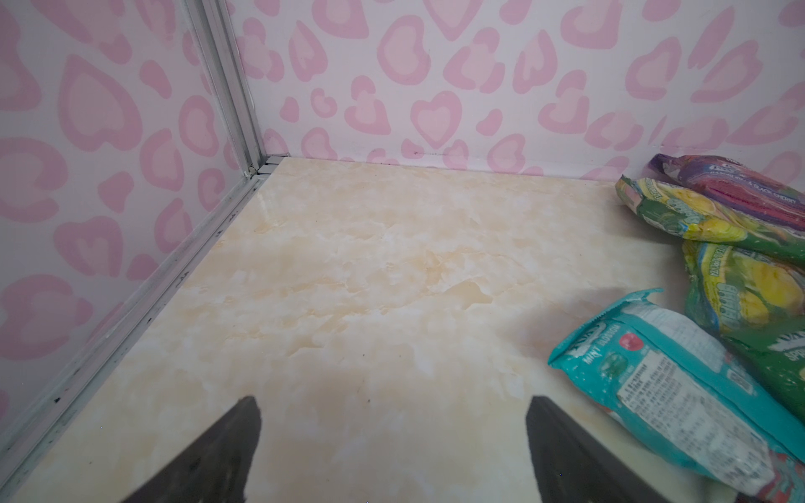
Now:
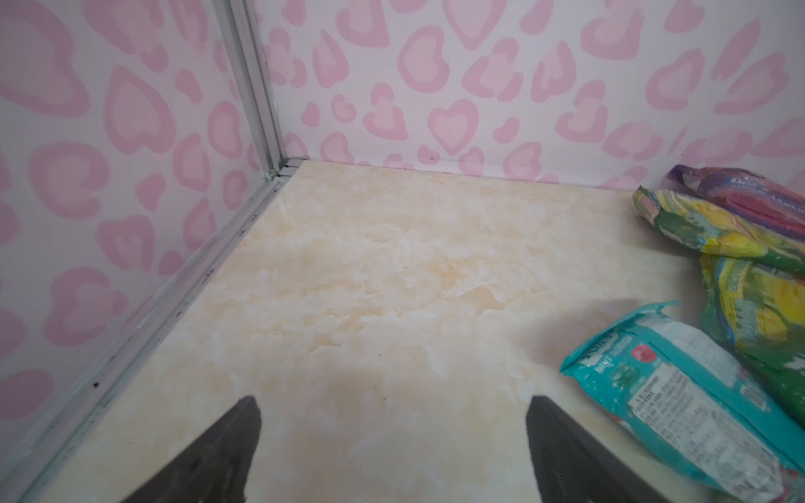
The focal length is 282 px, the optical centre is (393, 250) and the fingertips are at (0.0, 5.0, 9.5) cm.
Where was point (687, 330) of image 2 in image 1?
[673, 316]
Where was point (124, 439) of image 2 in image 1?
[84, 458]
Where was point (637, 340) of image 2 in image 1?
[624, 329]
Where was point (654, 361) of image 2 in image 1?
[641, 349]
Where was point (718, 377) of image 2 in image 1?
[705, 363]
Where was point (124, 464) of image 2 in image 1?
[84, 486]
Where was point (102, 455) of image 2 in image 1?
[61, 477]
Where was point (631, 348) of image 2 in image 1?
[618, 337]
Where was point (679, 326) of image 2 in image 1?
[664, 312]
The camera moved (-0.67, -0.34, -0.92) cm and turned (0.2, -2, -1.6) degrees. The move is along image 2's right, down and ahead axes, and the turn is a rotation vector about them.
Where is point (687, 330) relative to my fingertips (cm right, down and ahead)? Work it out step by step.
Match in image 1: (673, 316)
Lens distortion: small
Without the rotation = (673, 316) rotated by (-0.2, 2, 1.6) degrees = (691, 328)
Parallax in x = 691 - 687 = 4 px, too small to triangulate
Estimated depth ≈ 21.0 cm
Right of the camera ≈ 22.0 cm
Down from the camera ≈ 5.5 cm
From the fingertips = (right, down, depth) - fingertips = (22.0, 5.5, 21.0) - (0.0, 5.0, 9.5) = (22.0, 0.5, 11.5) cm
Between the fingers? no
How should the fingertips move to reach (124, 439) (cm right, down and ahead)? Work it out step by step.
Match in image 1: (84, 458)
Lens distortion: small
Without the rotation = (84, 458) rotated by (-0.2, 2, 1.6) degrees = (99, 444)
Parallax in x = 99 - 124 = -25 px
Pixels from centre = 99 - 393 = -294 px
Depth = (focal length * move right - pixels from centre * move ahead) / parallax = (282 * (-0.67) - (-294) * (-0.92)) / (-25) = (-188.94 - 270.48) / (-25) = -459.42 / (-25) = 18.4 cm
Right of the camera ≈ -17.6 cm
Down from the camera ≈ 11.6 cm
From the fingertips = (right, down, depth) - fingertips = (-17.6, 11.6, 18.4) - (0.0, 5.0, 9.5) = (-17.6, 6.6, 8.9) cm
Between the fingers? no
